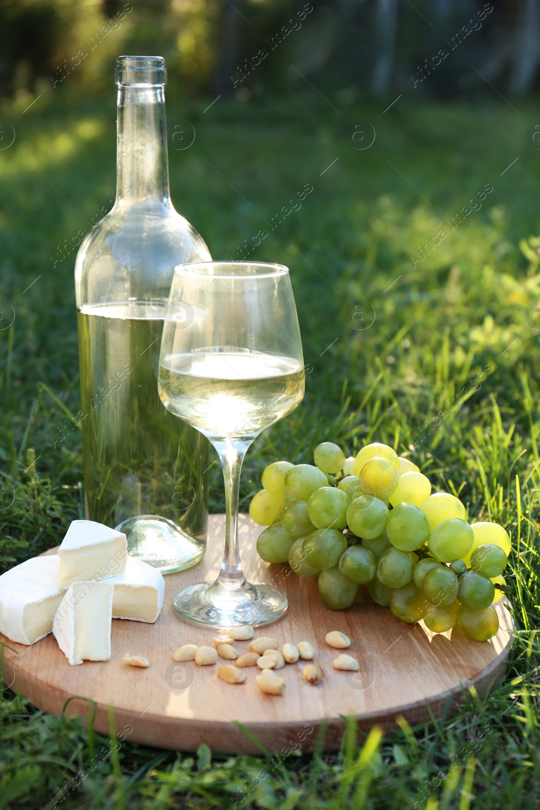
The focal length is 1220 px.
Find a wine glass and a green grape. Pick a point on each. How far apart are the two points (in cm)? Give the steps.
Wine glass: at (232, 398), depth ≈ 61.7 cm
Green grape: at (407, 527), depth ≈ 65.0 cm
Difference across the image ≈ 11.5 cm
Depth difference = 65.0 − 61.7 = 3.3 cm
Distance = √(difference across the image² + depth difference²) = √(11.5² + 3.3²) = 12.0 cm
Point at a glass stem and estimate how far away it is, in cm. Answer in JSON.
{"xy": [232, 512], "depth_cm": 66.5}
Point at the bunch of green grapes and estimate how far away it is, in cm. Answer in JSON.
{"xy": [383, 539], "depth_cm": 67.0}
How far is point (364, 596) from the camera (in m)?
0.690
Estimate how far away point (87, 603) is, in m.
0.625
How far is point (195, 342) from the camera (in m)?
0.616
